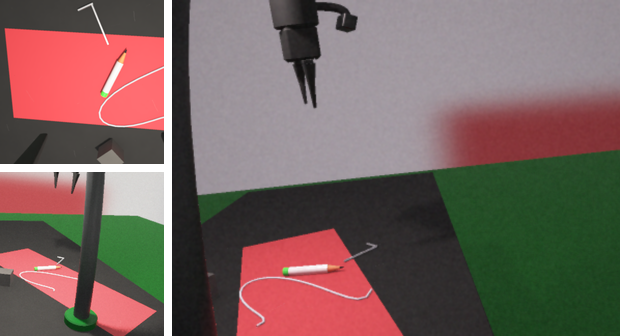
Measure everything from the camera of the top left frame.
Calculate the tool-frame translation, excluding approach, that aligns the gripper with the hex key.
0.011 m to the left and 0.062 m up, roughly.
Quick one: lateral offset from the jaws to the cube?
I'd say 0.016 m to the right.
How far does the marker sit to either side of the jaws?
It's 0.021 m to the right.
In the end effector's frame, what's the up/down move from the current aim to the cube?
Target offset 0.221 m down.
